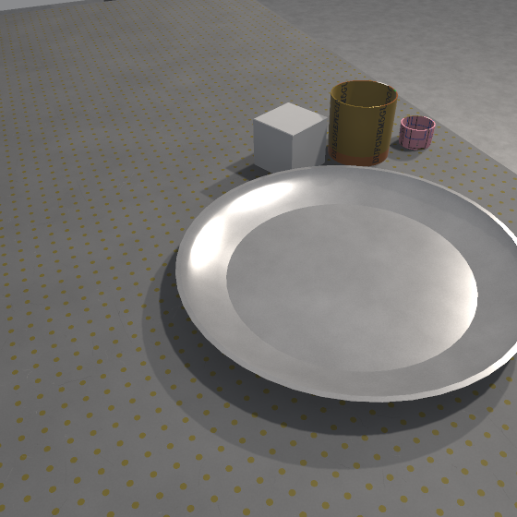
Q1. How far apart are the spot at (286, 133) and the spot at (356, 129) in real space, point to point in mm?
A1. approximately 62 mm

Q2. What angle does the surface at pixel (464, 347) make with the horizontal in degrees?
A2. approximately 22 deg

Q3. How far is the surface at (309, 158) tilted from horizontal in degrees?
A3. approximately 90 deg

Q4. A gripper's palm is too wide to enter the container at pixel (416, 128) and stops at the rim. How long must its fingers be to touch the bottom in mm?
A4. approximately 17 mm

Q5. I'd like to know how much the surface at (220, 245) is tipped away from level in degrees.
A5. approximately 24 deg

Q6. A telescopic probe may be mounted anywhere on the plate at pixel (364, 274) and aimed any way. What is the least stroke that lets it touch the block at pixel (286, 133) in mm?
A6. approximately 9 mm

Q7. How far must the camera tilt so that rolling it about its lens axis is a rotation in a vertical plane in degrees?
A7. approximately 40 deg

